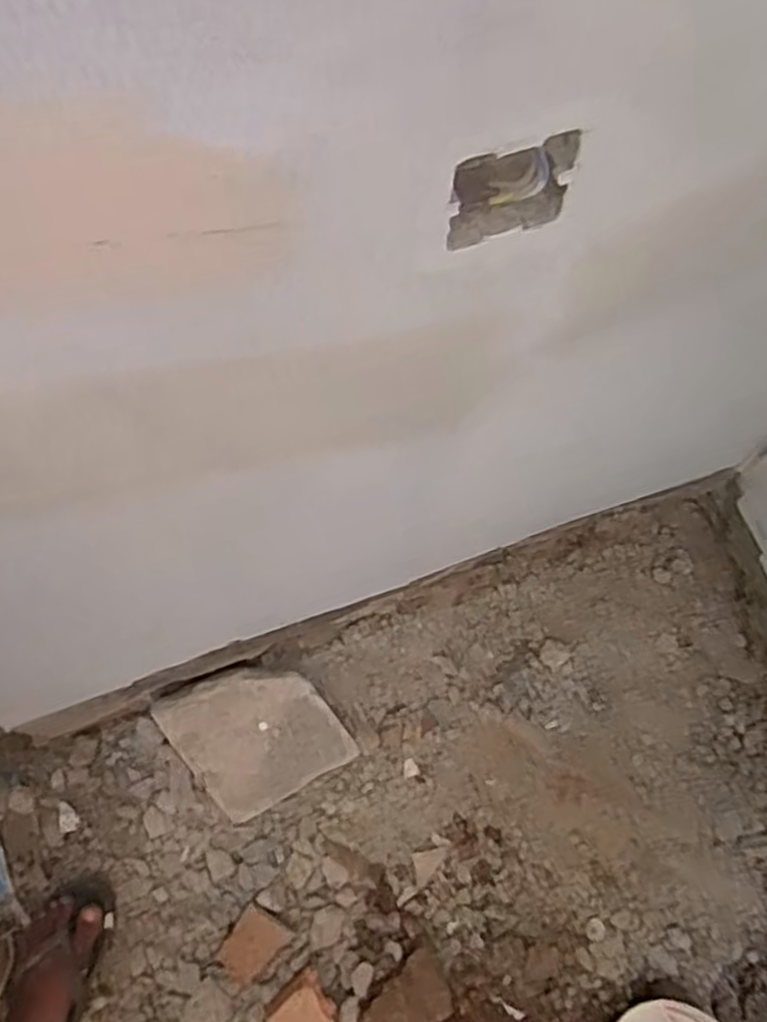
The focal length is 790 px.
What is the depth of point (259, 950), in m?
1.044
